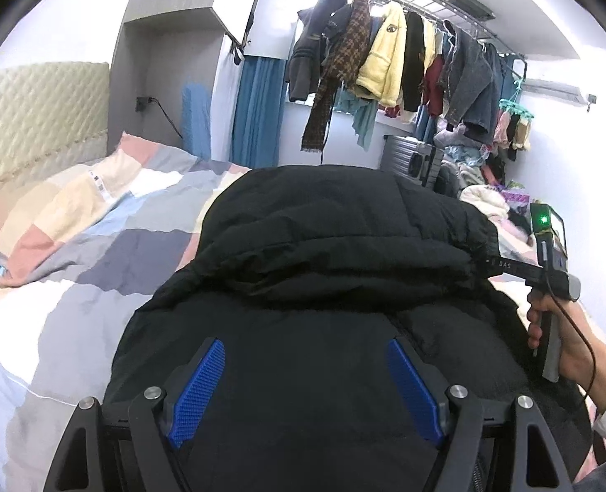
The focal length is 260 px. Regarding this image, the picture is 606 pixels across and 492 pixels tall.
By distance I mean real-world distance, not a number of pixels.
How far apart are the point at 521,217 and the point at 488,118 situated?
2.773 ft

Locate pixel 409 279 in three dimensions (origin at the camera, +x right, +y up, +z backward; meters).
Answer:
(0.132, -0.040, -0.294)

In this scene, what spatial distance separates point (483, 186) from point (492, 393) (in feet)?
7.045

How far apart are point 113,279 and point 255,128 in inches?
84.54

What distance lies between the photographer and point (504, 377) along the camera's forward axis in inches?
7.64

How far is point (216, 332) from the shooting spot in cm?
23.7

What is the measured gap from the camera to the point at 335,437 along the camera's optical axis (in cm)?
14.7

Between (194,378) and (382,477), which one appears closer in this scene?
(194,378)

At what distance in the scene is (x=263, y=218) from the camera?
290 mm

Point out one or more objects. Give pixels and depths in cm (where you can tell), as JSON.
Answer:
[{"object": "quilted headboard", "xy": [32, 110]}, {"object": "large black padded jacket", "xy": [311, 313], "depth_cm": 27.3}, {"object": "patchwork bed", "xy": [82, 238]}]

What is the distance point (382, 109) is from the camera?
2.137 m

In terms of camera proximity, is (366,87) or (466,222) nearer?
(466,222)

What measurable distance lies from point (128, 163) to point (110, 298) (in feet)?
2.038

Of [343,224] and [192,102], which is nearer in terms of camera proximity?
[343,224]

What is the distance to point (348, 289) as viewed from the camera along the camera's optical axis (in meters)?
0.278

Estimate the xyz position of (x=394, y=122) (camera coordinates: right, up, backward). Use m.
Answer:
(0.912, 1.277, -2.259)

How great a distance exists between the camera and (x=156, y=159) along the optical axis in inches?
31.46

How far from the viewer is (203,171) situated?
2.799ft
